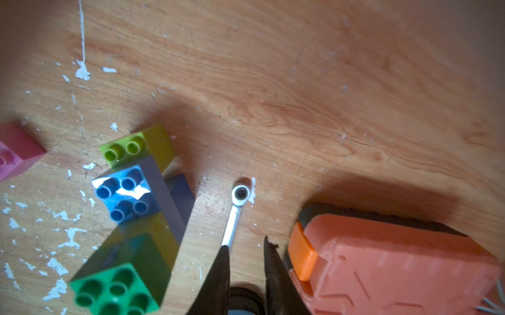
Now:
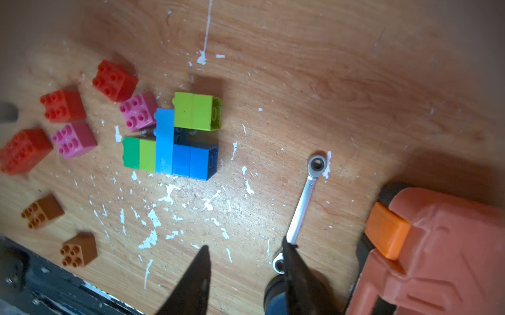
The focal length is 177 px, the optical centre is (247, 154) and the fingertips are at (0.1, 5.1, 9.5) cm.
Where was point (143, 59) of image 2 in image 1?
out of view
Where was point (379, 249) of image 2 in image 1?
[296, 271]
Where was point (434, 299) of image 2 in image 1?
[334, 308]
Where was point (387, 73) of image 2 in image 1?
[305, 99]
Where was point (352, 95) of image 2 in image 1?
[272, 121]
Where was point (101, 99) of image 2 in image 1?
out of view
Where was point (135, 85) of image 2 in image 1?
out of view
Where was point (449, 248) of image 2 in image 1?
[345, 270]
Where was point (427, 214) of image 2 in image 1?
[329, 248]
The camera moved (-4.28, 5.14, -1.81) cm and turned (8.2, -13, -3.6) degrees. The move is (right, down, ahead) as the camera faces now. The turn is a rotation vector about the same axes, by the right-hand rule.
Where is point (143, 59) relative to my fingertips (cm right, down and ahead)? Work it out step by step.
Match in image 1: out of view, so can't triangulate
Depth ≈ 20.4 cm
Right of the camera ≈ -12.0 cm
Down from the camera ≈ -10.3 cm
From the fingertips = (right, down, depth) - fingertips = (-12.0, -10.3, 20.4) - (0.1, 5.1, 9.5) = (-12.1, -15.4, 10.9) cm
Between the fingers? no
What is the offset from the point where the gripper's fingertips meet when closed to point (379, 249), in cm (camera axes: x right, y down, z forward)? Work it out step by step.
Match in image 1: (296, 271)
Lens distortion: small
Corrected for the turn = (296, 271) rotated by (-8.2, 13, 3.6) degrees = (342, 331)
Shift in y = 331 - 249 = 82 px
Pixels from centre = 331 - 154 = 177 px
Depth = (focal length × move down - pixels from centre × move ahead) / shift = (177 × 5.14 - 177 × (-1.81)) / 82 = (909.78 - (-320.37)) / 82 = 1230.15 / 82 = 15.0 cm
Right of the camera ≈ 11.2 cm
Down from the camera ≈ 7.6 cm
From the fingertips = (right, down, depth) - fingertips = (11.2, 7.6, 15.0) - (0.1, 5.1, 9.5) = (11.1, 2.5, 5.5) cm
Between the fingers? no
